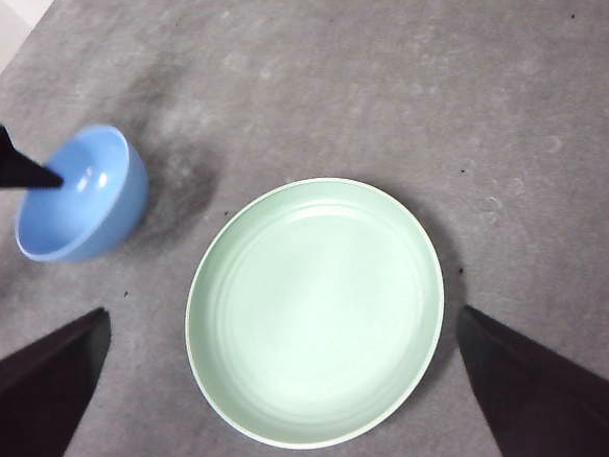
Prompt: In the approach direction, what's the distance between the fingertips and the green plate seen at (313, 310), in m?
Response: 0.201 m in the pointing direction.

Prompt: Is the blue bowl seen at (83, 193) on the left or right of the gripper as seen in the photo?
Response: That's left.

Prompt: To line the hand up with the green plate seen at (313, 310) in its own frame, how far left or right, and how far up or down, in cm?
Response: Move the gripper 2.3 cm right and 12.9 cm down.

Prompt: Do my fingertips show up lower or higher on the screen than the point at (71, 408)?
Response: In the photo, the fingertips appear higher than the point at (71, 408).

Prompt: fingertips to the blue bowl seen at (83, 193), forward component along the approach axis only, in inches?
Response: It's 14.0 in.

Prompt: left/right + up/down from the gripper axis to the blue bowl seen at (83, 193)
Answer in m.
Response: To center the blue bowl seen at (83, 193) on the tool axis, the gripper moves 0.206 m left and 0.090 m down.

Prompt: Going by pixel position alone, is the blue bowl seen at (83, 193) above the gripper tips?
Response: Yes.

